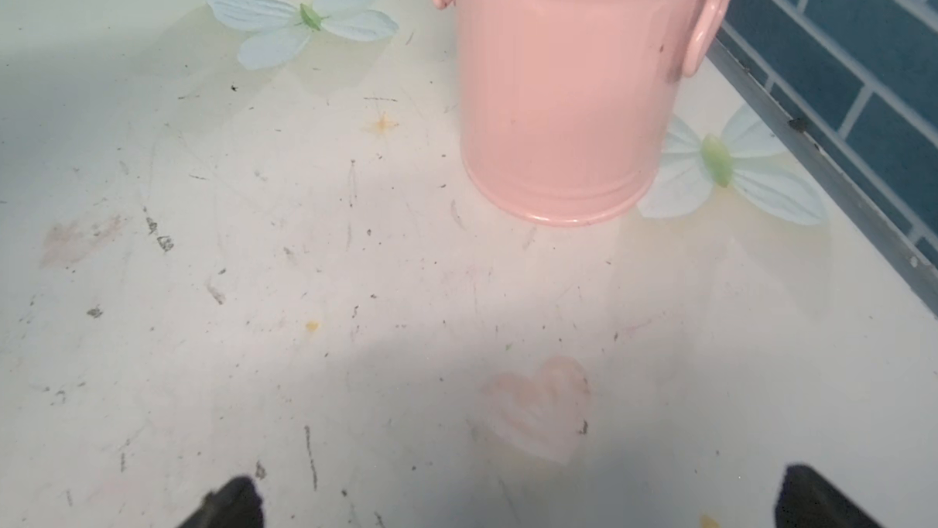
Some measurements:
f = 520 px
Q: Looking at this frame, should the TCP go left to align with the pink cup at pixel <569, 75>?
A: No
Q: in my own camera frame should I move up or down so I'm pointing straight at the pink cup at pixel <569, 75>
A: Up
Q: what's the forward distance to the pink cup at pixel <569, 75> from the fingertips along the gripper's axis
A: About 10.7 cm
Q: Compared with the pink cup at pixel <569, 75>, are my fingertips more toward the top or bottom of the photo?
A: Bottom
